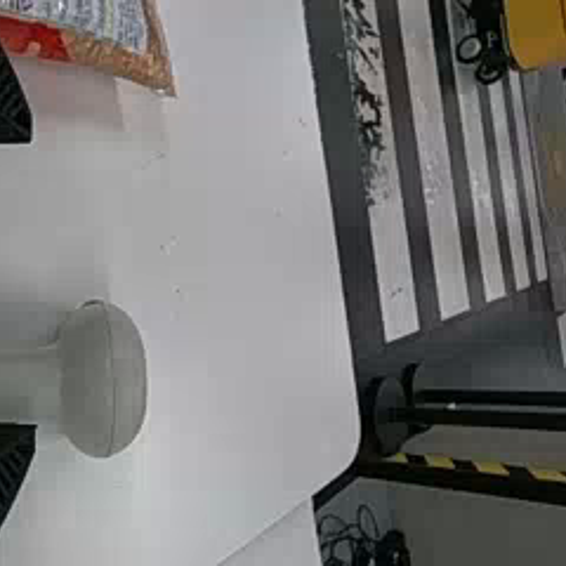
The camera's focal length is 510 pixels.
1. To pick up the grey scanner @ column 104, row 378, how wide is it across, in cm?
3 cm
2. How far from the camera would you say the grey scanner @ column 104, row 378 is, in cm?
20 cm
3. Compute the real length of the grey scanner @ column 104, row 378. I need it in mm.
63 mm
